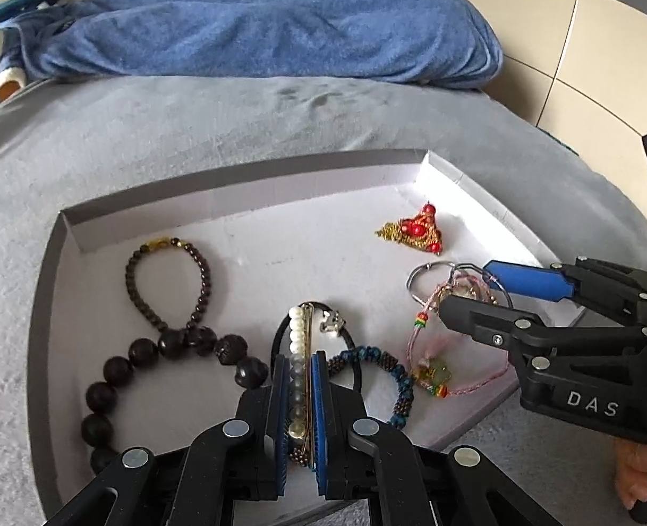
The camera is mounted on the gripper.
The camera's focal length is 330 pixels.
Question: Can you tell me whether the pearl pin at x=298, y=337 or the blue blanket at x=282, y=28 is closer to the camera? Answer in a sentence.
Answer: The pearl pin is closest.

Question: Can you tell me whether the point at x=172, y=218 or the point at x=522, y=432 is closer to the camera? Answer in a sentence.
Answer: The point at x=522, y=432 is closest.

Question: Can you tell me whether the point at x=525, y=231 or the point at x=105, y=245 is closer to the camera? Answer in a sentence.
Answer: The point at x=105, y=245 is closest.

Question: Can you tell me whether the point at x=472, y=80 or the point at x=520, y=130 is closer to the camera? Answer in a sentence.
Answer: The point at x=520, y=130 is closest.

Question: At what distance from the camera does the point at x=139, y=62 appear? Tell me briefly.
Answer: Somewhere near 55.5 cm.

